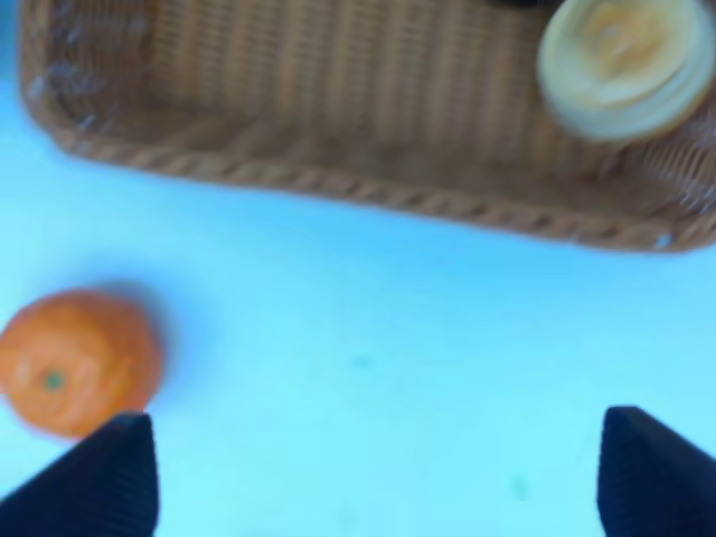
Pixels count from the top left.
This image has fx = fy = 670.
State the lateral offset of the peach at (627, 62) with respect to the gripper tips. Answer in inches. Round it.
right by 4 inches
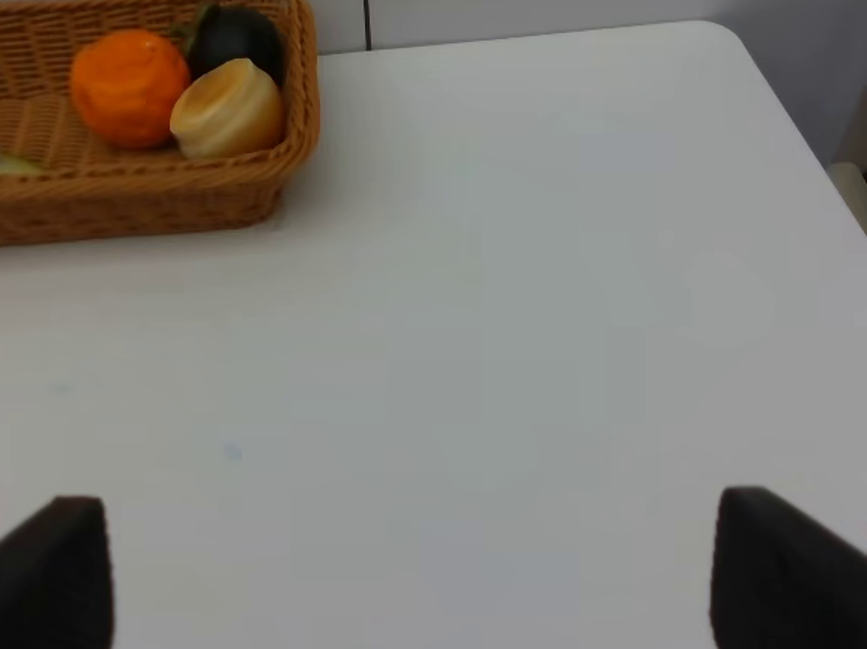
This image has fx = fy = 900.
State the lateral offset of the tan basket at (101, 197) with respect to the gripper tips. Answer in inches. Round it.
left by 6 inches
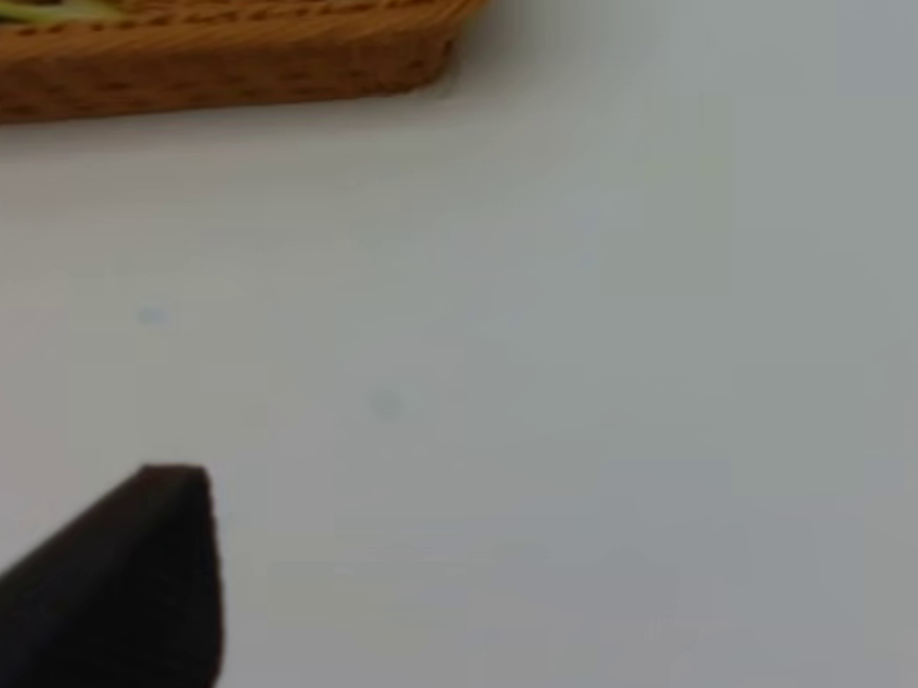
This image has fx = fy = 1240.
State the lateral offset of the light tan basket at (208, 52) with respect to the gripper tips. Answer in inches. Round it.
left by 6 inches
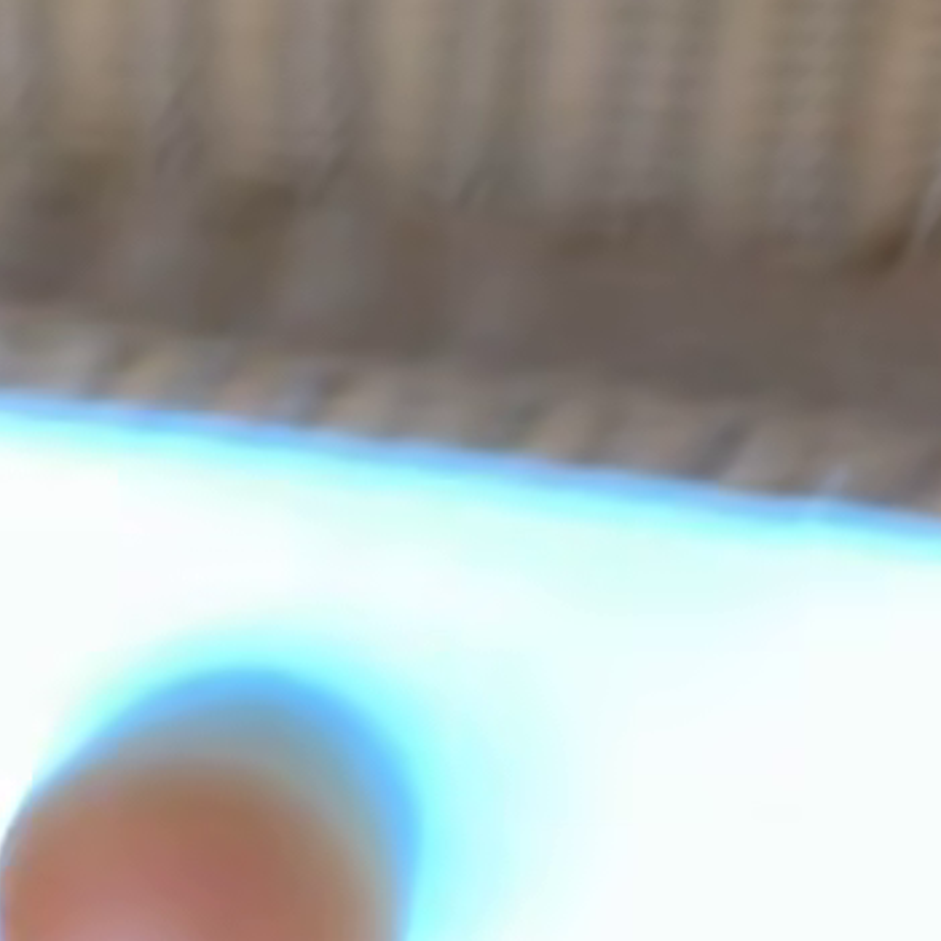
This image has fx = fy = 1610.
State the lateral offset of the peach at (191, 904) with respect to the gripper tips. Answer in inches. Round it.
left by 2 inches
